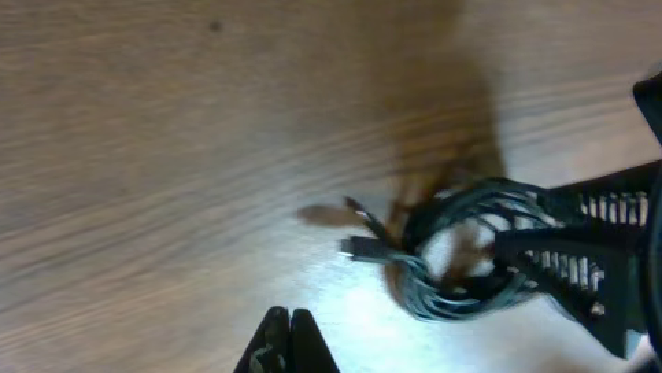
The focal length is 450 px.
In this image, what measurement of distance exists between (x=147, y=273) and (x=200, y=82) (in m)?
0.085

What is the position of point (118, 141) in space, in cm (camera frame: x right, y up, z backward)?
(-8.3, 1.7, -16.7)

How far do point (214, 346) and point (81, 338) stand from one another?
0.202 ft

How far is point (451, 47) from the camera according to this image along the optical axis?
0.242 m

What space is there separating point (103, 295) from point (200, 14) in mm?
122

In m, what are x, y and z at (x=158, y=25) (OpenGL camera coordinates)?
(-0.066, 0.061, -0.162)

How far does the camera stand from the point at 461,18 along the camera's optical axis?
240 millimetres

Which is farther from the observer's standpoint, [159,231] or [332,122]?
[332,122]

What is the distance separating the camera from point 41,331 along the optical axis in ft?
0.564

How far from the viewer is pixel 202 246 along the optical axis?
19.8cm

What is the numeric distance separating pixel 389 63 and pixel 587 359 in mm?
383

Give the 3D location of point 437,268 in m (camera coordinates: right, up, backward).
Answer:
(0.067, -0.051, -0.289)

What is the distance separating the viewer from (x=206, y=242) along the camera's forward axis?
199mm

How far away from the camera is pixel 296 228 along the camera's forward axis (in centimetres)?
22.3

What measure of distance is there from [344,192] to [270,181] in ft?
0.143

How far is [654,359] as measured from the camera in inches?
20.96

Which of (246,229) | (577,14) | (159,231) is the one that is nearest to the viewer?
(159,231)

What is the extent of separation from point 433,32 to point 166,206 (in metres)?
0.159

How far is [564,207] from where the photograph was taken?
28.6 cm

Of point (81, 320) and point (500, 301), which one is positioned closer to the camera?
point (81, 320)

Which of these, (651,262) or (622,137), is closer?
(651,262)

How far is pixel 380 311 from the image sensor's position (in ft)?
0.896

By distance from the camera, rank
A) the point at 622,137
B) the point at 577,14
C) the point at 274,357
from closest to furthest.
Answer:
the point at 274,357, the point at 577,14, the point at 622,137
